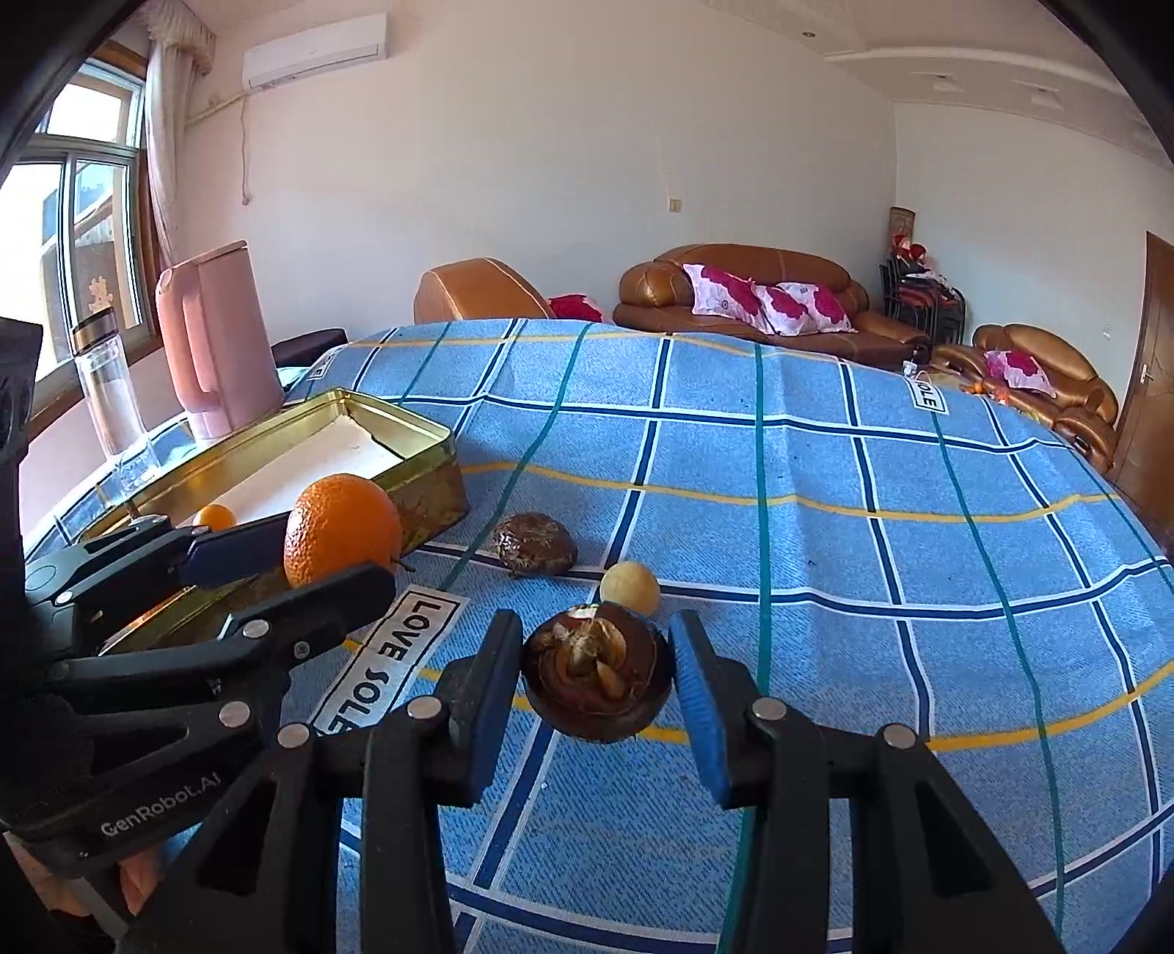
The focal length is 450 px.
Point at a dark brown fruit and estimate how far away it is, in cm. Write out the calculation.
Location: (536, 544)
Opposite edges: (496, 545), (574, 542)
Span in the image = √((574 - 496)² + (545 - 542)²) = 78 px
True span ≈ 3.7 cm
Depth = focal length × true span / span in the image = 450 × 3.7 / 78 = 21.3 cm
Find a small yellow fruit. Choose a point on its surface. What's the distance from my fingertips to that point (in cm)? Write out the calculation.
Where the fingertips would meet: at (596, 629), depth ≈ 12.9 cm
Small yellow fruit: at (629, 584), depth ≈ 18.8 cm
Forward = object depth - fingertip depth = 18.8 - 12.9 = 5.9 cm
Right of the fingertips ≈ 1.5 cm
Down from the fingertips ≈ -0.3 cm
Distance = √(forward² + right² + down²) = √(5.9² + 1.5² + (-0.3)²) = 6.1 cm
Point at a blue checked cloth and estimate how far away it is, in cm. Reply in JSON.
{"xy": [943, 574], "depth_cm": 19.7}
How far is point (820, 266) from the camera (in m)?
2.615
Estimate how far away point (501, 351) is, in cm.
39.4
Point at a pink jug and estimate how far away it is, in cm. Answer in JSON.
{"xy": [221, 365], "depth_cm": 35.2}
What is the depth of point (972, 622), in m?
0.168
